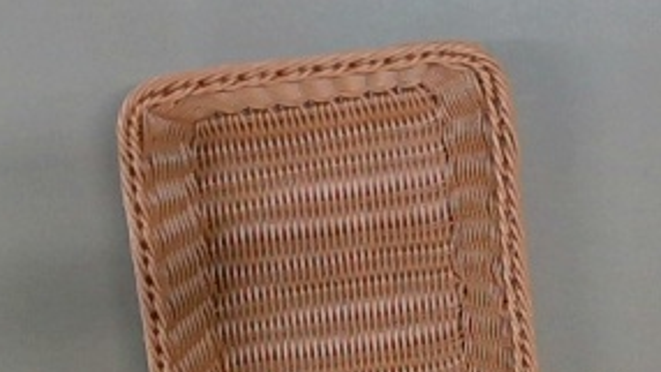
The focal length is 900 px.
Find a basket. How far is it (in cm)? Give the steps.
Location: (327, 232)
Endpoints: (147, 341), (527, 293)
Apparent size = sqrt((527 - 147)**2 + (341 - 293)**2) = 383 px
Actual size ~ 24.1 cm
Depth = focal length * actual size / apparent size = 900 * 24.1 / 383 = 56.6 cm
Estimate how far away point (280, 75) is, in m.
0.56
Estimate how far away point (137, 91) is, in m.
0.55
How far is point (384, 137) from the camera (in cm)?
61.1
